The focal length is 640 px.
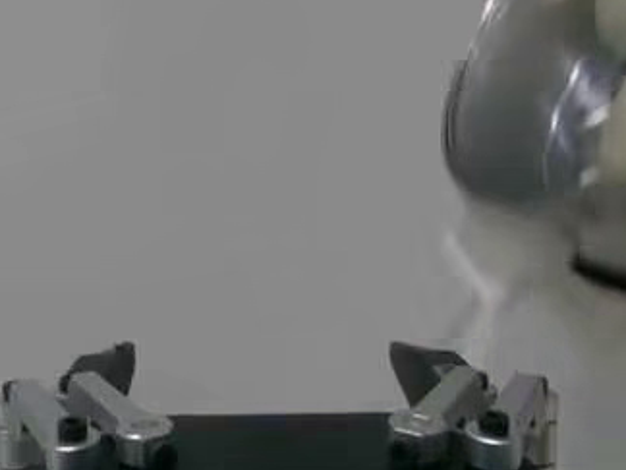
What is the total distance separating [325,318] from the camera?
0.649 meters

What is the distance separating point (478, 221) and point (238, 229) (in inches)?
12.64

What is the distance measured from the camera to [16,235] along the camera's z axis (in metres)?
0.582

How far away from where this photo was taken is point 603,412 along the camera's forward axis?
0.473 meters

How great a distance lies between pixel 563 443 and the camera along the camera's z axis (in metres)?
0.490

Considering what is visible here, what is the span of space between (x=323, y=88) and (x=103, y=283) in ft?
0.929

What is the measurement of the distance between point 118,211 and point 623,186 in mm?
467

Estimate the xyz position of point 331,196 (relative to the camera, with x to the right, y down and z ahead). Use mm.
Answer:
(15, -37, 613)

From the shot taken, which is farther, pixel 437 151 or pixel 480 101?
pixel 437 151

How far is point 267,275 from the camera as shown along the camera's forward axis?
24.71 inches

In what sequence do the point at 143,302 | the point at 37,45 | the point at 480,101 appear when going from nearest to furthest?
the point at 480,101
the point at 37,45
the point at 143,302

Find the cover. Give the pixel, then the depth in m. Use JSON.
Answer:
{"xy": [516, 134], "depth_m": 0.380}

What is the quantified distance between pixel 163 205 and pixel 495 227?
362mm

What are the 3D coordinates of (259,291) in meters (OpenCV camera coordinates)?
(-0.055, 0.055, 0.631)

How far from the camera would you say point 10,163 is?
0.562m

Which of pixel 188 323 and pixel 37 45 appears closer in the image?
pixel 37 45

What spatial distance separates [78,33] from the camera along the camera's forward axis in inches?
21.14

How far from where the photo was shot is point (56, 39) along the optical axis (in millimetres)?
536
